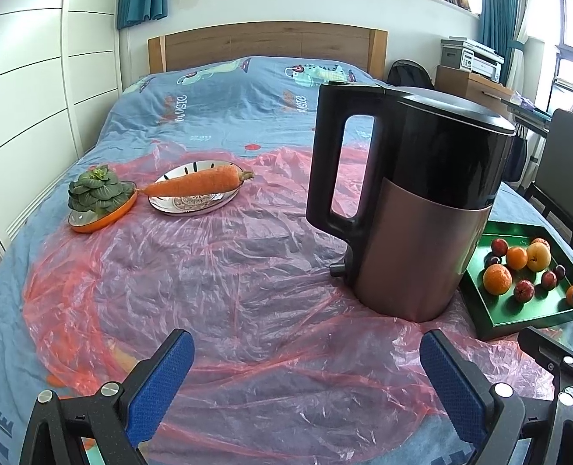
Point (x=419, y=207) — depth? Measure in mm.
Point (x=419, y=207) sits about 207mm away.
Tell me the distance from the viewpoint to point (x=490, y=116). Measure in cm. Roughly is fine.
Approximately 16cm.
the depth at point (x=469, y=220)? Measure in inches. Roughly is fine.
Depth: 8in.
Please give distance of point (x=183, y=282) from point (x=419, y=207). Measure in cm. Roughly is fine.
My estimate is 28cm.
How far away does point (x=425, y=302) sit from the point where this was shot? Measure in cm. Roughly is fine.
About 26cm.
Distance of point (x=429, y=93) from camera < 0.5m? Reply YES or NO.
YES
